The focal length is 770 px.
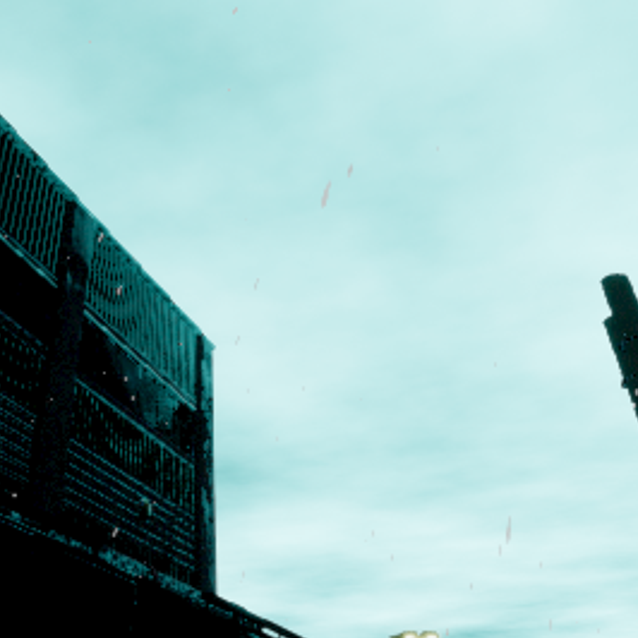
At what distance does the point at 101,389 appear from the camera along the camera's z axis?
19.1 meters

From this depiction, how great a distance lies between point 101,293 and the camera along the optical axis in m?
19.9

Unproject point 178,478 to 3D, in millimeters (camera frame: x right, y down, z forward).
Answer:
(-3839, 4283, 22538)

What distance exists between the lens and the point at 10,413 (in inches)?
607

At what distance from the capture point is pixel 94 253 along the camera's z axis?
19.8m

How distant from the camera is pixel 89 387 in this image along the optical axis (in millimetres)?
18557

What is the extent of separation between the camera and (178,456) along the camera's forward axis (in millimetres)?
22782

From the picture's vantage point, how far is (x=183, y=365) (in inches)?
956

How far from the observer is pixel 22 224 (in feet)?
54.9

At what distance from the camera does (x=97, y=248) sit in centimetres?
2000

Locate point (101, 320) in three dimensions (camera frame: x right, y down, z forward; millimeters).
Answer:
(-5434, 30, 19639)
